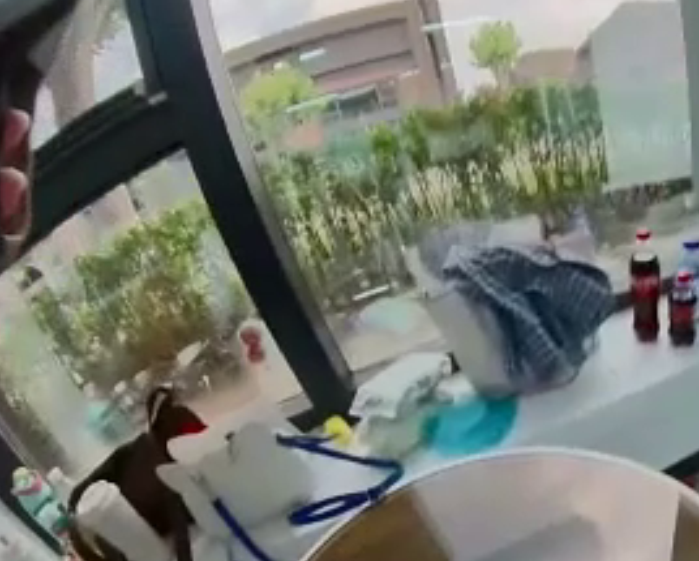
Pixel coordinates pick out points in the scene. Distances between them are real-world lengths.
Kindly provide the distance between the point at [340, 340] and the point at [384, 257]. 21.9 cm
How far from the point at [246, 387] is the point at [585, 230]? 80.1 cm
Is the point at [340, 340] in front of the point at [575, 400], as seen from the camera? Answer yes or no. no
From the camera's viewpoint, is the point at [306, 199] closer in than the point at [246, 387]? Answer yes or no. yes
